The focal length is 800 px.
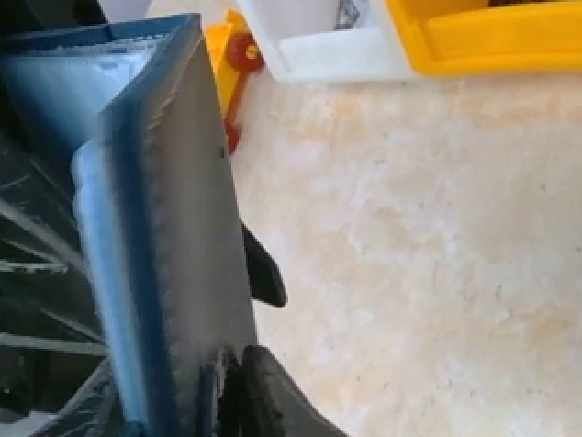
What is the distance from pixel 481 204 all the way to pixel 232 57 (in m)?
0.25

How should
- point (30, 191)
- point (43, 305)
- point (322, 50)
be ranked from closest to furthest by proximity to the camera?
point (30, 191) → point (43, 305) → point (322, 50)

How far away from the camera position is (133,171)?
3.49 inches

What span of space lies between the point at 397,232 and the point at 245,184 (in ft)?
0.51

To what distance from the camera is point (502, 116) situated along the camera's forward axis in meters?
0.39

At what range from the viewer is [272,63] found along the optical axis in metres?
0.48

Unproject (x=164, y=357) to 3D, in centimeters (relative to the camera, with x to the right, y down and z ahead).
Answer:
(-1.6, 1.7, 9.6)

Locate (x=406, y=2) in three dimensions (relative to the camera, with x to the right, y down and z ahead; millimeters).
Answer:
(52, -99, 375)

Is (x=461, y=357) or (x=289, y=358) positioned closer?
(x=461, y=357)

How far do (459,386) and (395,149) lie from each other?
137 millimetres

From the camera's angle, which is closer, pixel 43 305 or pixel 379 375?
pixel 43 305

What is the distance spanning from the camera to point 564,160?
1.159 ft

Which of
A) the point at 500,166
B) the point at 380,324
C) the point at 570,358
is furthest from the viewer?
the point at 380,324

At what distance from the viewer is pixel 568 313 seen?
0.33m

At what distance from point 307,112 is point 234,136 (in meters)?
0.07

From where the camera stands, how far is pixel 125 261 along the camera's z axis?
90 millimetres

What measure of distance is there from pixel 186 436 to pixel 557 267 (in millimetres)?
271

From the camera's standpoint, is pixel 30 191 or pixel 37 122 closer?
pixel 30 191

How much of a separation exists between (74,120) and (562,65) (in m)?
0.22

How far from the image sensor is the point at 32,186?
16.1cm

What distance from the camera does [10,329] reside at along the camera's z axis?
0.19 meters

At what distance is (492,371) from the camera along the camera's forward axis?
1.149 ft

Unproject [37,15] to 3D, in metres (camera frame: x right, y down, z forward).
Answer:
(-0.058, -0.047, 0.179)
